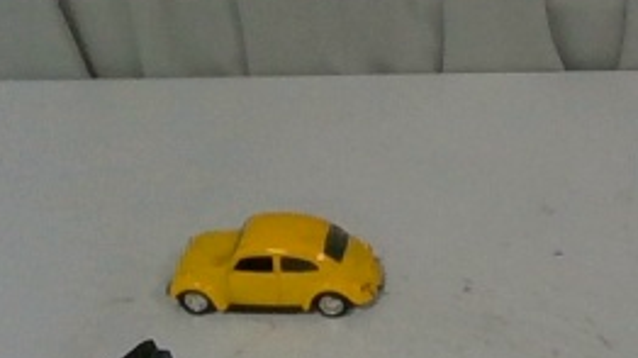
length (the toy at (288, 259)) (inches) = 4.1
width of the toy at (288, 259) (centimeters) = 4.9
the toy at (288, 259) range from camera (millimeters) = 473
